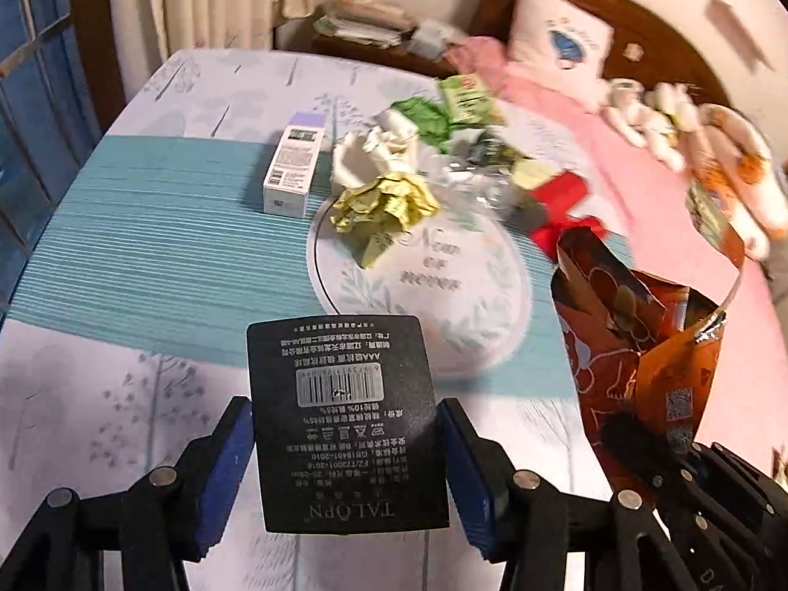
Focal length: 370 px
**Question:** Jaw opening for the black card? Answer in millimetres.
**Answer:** 53

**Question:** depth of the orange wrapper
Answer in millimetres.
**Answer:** 111

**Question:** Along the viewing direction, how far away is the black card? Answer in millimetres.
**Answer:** 101

